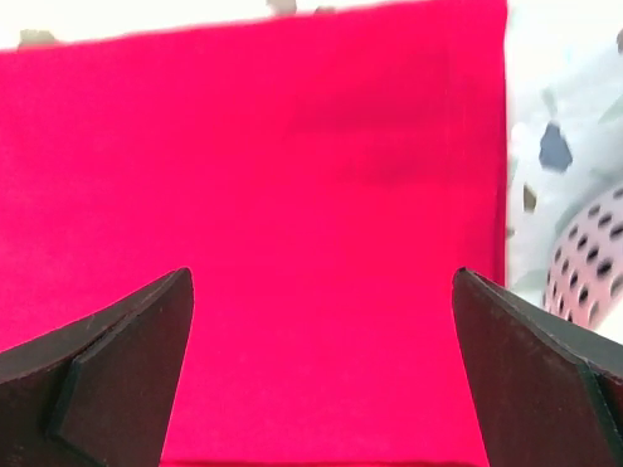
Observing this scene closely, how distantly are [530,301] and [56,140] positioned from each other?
22.6cm

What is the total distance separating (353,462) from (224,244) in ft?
0.52

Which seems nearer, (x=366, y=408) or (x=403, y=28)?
(x=403, y=28)

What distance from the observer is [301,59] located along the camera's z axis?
0.19 metres

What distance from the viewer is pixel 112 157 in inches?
8.40

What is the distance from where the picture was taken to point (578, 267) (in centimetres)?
17.7

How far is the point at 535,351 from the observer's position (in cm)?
9.0

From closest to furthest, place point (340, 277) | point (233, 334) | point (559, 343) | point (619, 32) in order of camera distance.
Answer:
point (559, 343), point (619, 32), point (340, 277), point (233, 334)

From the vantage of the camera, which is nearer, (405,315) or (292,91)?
(292,91)

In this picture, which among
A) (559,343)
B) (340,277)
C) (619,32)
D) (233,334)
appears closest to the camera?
(559,343)

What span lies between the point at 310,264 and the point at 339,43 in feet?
0.32

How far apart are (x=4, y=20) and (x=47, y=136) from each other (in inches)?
1.81

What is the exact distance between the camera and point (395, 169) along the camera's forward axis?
20.7cm

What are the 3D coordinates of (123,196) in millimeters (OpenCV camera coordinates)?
(-83, -16, 222)

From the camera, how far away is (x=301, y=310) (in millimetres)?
244

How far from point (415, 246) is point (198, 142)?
0.10 metres

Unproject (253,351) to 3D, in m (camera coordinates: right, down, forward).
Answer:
(-0.030, 0.061, 0.258)

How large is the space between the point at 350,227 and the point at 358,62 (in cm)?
7.1

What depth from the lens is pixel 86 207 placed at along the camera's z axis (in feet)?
0.74

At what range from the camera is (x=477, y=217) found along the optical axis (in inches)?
8.43

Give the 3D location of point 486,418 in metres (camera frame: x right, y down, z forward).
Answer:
(0.042, 0.045, 0.118)

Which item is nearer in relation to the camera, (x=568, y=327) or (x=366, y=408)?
(x=568, y=327)

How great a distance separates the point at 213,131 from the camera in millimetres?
205
